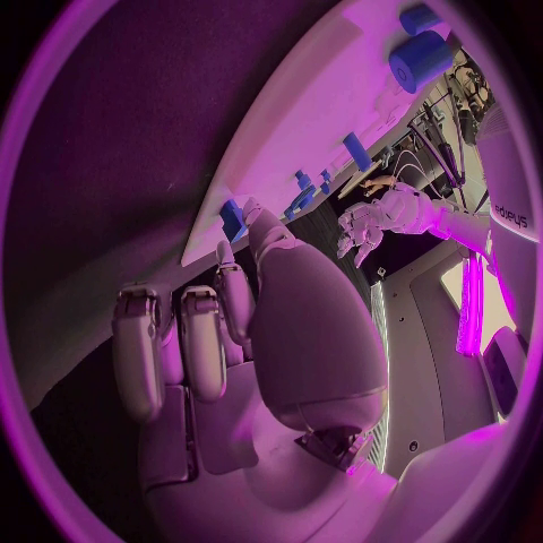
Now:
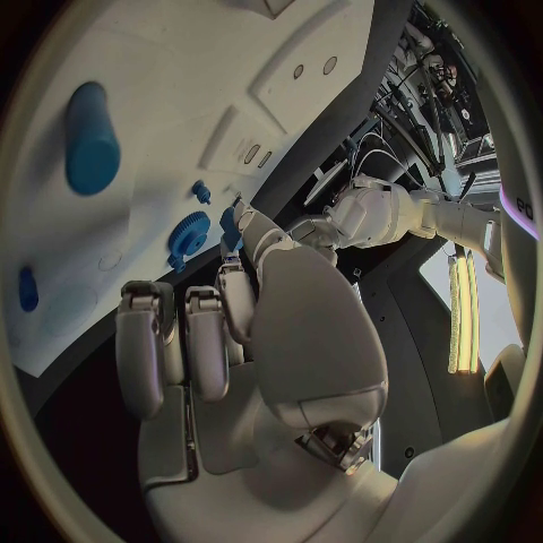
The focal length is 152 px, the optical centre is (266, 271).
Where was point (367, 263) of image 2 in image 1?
[391, 263]
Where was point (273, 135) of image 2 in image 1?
hidden
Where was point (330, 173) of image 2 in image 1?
[364, 173]
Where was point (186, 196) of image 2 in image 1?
[317, 175]
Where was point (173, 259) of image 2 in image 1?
[288, 212]
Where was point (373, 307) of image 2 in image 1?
[394, 306]
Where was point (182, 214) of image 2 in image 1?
[309, 184]
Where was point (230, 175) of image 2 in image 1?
[332, 170]
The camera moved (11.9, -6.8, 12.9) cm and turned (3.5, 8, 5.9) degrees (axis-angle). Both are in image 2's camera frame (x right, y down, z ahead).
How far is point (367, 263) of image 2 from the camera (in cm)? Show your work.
Match in image 1: (391, 263)
Lens distortion: too large to triangulate
Depth ≈ 258.8 cm
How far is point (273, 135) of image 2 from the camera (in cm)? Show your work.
Match in image 1: hidden, so can't triangulate
Depth ≈ 15.0 cm
